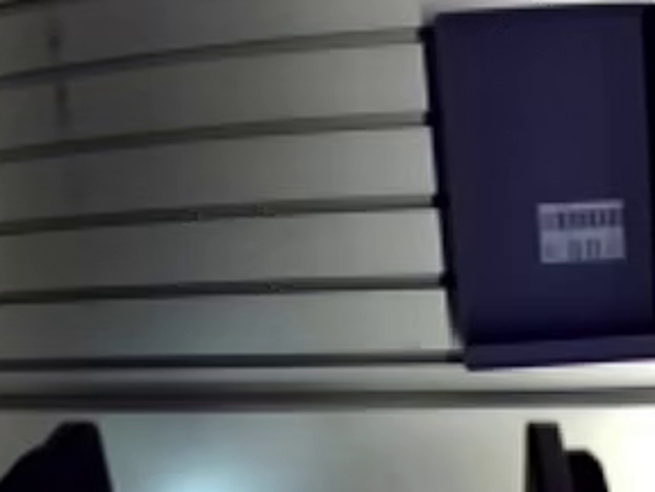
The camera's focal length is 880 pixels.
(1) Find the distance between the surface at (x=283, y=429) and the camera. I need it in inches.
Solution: 22.1
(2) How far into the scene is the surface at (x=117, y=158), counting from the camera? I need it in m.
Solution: 0.557
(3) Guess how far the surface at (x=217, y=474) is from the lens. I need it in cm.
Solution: 58.1
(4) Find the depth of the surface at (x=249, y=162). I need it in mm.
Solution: 539
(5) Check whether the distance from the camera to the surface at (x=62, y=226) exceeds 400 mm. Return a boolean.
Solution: true
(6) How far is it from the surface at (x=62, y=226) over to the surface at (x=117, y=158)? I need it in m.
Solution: 0.065
